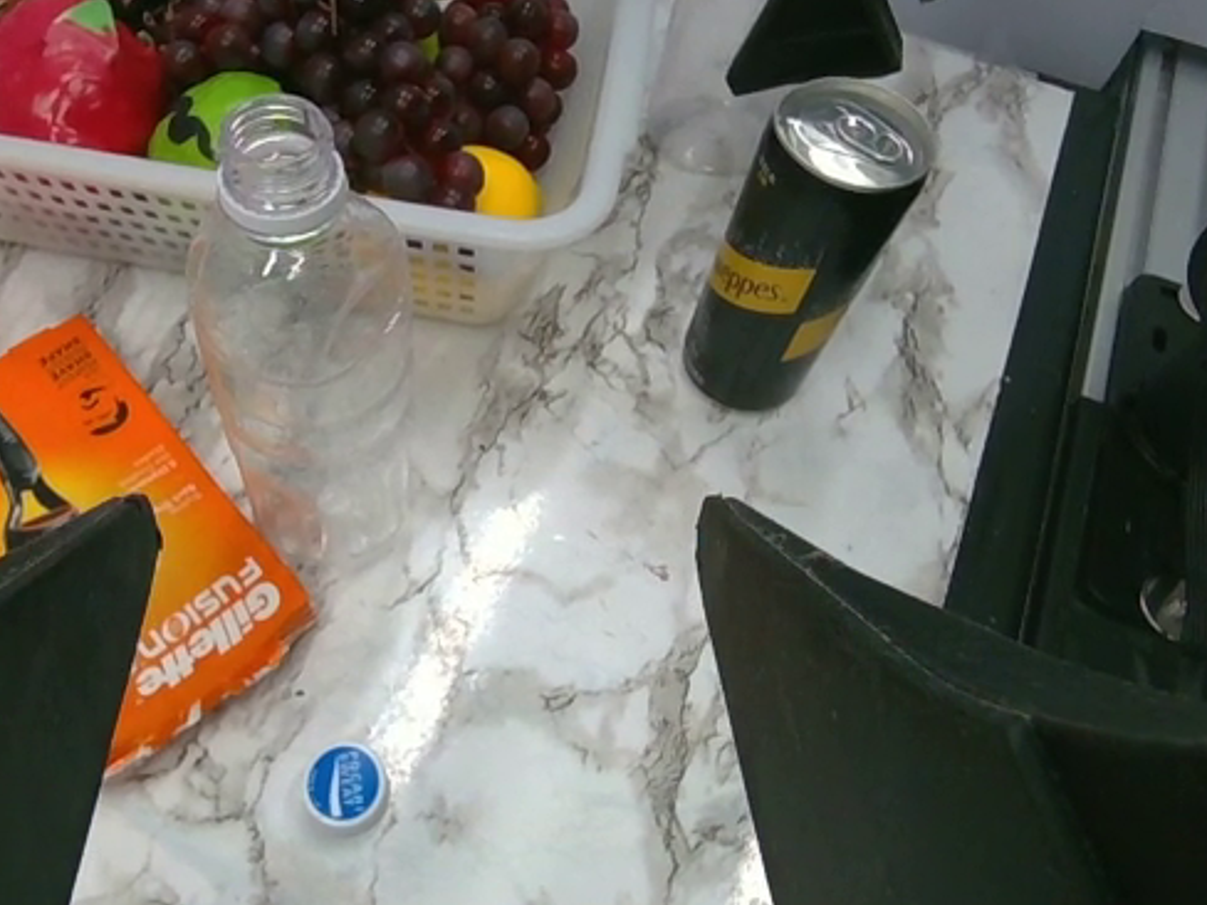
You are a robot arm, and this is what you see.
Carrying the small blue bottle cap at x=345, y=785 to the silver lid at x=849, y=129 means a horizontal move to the right in the frame.
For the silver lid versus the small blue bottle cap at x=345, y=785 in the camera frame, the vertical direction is up.
